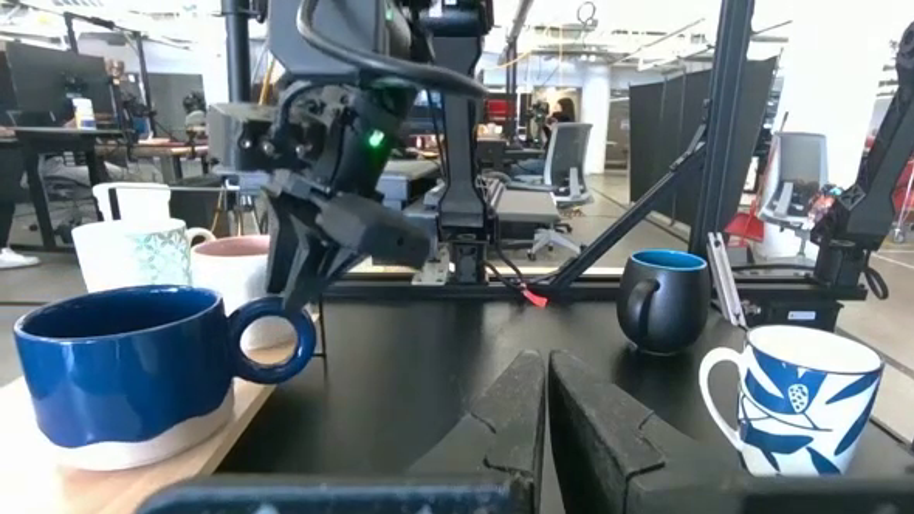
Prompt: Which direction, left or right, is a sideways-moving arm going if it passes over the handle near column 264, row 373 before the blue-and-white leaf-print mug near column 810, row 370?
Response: Right

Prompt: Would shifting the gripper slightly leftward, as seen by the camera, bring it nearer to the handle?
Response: Yes

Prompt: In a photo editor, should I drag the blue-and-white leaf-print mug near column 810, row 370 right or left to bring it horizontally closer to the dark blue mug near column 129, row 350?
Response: Left

